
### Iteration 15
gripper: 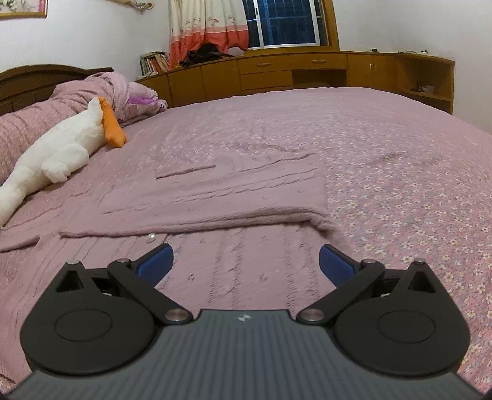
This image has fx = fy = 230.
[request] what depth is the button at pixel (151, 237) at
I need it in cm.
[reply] 26

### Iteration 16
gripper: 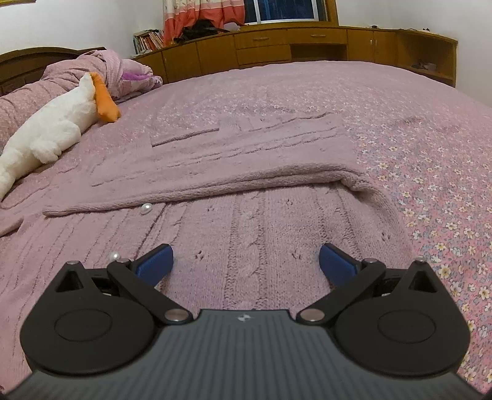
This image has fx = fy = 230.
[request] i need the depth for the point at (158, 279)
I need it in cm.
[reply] 11
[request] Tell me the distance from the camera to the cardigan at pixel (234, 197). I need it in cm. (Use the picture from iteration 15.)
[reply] 30
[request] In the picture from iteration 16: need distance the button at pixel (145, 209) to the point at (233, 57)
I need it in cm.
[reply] 229
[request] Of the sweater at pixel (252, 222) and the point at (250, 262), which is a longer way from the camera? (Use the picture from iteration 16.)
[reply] sweater at pixel (252, 222)
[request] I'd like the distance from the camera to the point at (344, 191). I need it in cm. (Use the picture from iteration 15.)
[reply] 29
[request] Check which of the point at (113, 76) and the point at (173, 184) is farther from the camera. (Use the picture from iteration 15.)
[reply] point at (113, 76)
